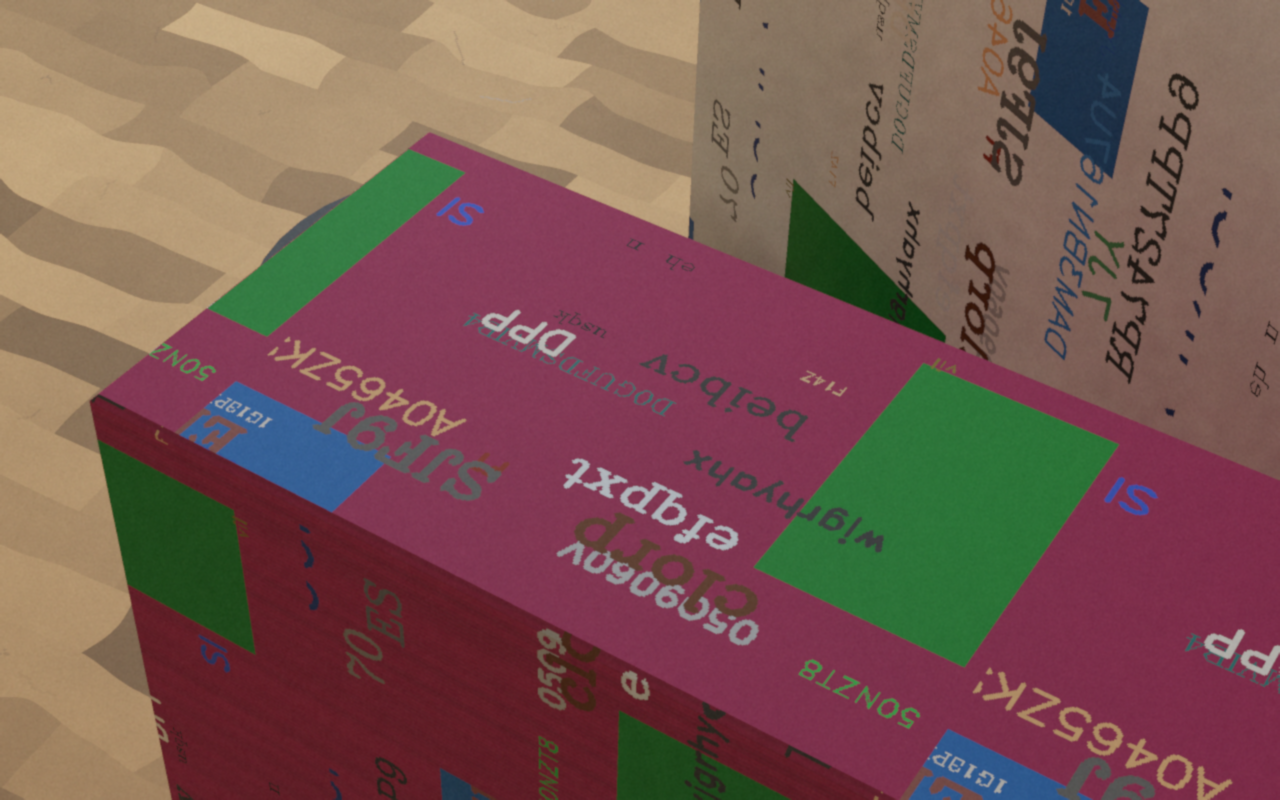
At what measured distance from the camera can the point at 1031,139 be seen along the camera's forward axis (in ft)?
1.067

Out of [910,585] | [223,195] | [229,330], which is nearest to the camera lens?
[910,585]

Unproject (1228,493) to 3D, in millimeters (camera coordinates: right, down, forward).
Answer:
(60, 10, 216)

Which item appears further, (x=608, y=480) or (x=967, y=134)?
(x=967, y=134)

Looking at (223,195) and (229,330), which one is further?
(223,195)

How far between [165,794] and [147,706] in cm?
2.3

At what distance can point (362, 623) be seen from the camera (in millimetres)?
218

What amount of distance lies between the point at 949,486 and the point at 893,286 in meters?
0.166

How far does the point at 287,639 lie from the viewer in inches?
9.03

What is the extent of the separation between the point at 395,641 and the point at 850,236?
0.190 metres

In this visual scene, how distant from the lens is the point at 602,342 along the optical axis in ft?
0.759

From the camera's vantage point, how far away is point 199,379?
22.5cm

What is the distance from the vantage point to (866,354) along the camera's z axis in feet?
0.757

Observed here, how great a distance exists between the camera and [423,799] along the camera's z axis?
23.3 centimetres

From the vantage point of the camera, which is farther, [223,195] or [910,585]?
[223,195]

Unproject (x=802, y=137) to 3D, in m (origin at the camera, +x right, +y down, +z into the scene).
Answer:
(0.030, -0.049, 0.392)

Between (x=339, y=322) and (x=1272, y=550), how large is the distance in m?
0.102

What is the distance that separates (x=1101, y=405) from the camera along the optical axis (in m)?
0.330

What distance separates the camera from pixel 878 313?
386 mm

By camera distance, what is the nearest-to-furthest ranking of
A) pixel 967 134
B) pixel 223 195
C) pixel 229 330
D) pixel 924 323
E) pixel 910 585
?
1. pixel 910 585
2. pixel 229 330
3. pixel 967 134
4. pixel 924 323
5. pixel 223 195

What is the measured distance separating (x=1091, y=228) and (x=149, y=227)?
0.298 metres

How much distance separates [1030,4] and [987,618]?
0.140m

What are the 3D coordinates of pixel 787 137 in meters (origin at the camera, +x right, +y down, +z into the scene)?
(0.028, -0.050, 0.397)
